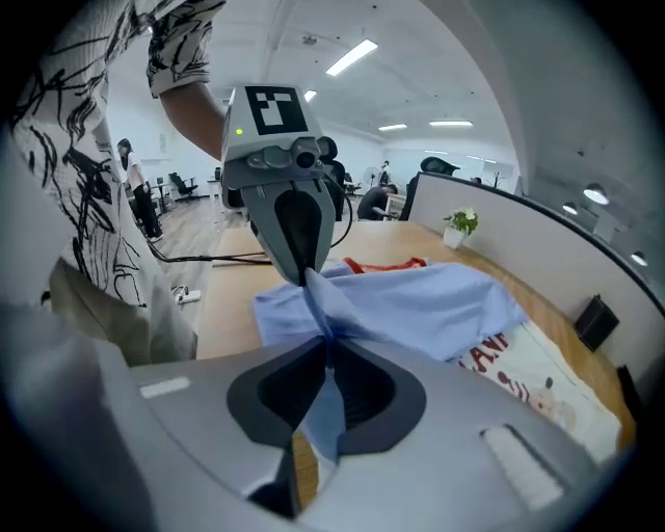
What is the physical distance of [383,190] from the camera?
7.044 ft

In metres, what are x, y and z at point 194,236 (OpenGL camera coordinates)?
(-2.123, 0.363, -1.957)

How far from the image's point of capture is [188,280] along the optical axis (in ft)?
3.84

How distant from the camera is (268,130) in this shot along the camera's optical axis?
102 millimetres

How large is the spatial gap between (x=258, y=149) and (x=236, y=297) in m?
0.18

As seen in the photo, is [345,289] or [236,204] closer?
[236,204]

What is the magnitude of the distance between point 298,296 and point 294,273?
79 mm

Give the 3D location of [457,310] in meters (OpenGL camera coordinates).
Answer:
(0.184, -0.074, -0.189)

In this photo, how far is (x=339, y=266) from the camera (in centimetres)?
26.8

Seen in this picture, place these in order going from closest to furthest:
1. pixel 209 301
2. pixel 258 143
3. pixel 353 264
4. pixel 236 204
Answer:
pixel 258 143 < pixel 236 204 < pixel 209 301 < pixel 353 264

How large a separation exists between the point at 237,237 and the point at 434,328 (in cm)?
43.6

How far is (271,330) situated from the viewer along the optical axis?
0.16 metres

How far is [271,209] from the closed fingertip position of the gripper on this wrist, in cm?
11.3

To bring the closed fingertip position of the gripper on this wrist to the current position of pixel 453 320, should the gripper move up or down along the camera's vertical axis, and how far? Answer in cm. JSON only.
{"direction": "down", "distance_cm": 3.1}

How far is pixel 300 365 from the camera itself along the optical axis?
0.236 ft

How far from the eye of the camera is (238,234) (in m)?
0.37

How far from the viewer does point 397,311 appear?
0.620ft

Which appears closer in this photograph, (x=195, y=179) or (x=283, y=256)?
(x=283, y=256)

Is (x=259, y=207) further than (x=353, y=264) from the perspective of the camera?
No

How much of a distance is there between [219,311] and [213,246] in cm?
214.0

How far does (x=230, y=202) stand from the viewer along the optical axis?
0.482 feet

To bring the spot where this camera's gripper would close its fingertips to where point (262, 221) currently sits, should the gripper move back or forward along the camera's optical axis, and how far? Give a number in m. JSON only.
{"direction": "forward", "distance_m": 0.022}

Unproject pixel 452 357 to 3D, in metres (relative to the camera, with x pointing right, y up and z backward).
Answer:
(0.141, -0.115, -0.140)

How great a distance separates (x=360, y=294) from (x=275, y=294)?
0.12 metres

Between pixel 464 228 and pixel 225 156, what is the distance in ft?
1.98

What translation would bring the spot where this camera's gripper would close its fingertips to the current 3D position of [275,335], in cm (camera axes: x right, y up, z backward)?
(-5.3, -2.8, -4.7)

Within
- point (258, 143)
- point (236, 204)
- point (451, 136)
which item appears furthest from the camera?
point (451, 136)
